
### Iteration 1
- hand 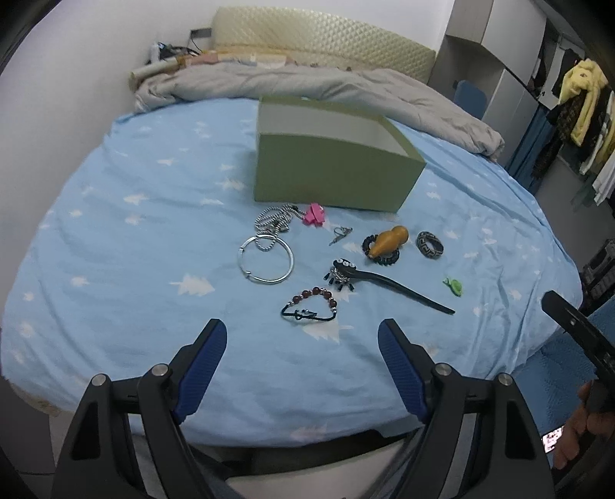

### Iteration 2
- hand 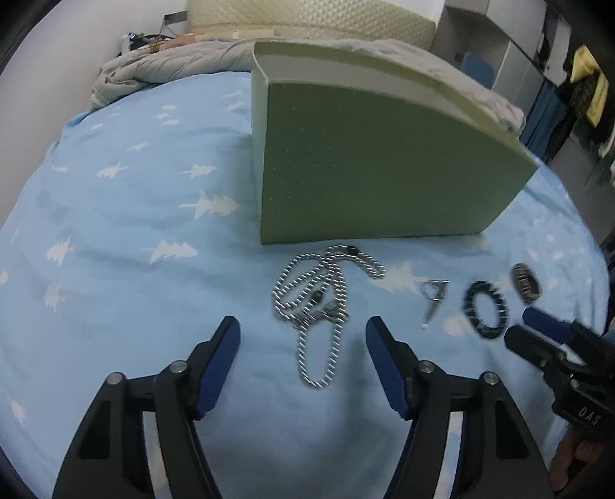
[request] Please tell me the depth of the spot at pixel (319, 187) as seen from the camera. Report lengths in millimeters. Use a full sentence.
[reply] In this image, the depth of the spot at pixel (319, 187) is roughly 125 millimetres.
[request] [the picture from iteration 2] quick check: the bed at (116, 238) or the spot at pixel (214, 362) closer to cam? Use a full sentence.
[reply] Of the bed at (116, 238) and the spot at pixel (214, 362), the lower depth value goes to the spot at pixel (214, 362).
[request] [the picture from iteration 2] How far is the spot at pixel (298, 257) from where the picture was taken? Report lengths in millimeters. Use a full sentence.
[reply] The estimated depth of the spot at pixel (298, 257) from the camera is 158 millimetres.
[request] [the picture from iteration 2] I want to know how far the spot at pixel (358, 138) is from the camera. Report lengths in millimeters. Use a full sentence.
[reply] The distance between the camera and the spot at pixel (358, 138) comes out to 102 millimetres.
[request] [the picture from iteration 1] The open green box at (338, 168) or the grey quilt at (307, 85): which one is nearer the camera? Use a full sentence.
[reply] The nearer to the camera, of the open green box at (338, 168) and the grey quilt at (307, 85), is the open green box.
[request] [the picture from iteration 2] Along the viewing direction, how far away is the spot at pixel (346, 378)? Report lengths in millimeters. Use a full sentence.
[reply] The estimated depth of the spot at pixel (346, 378) from the camera is 119 millimetres.
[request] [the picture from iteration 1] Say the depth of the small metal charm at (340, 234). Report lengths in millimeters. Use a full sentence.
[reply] The estimated depth of the small metal charm at (340, 234) from the camera is 318 millimetres.
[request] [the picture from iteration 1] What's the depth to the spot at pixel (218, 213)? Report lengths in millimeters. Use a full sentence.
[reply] From the lens, the spot at pixel (218, 213) is about 306 millimetres away.
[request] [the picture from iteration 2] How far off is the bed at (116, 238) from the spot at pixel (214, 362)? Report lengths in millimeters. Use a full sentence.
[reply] A straight line from the spot at pixel (214, 362) to the bed at (116, 238) would be 145 millimetres long.
